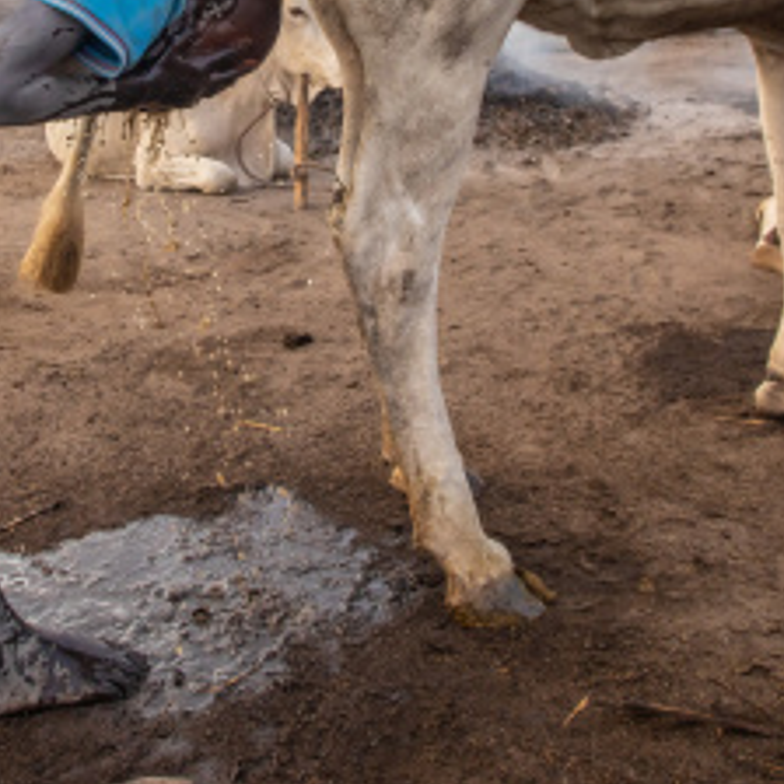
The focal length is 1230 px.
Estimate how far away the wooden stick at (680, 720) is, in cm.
235.9
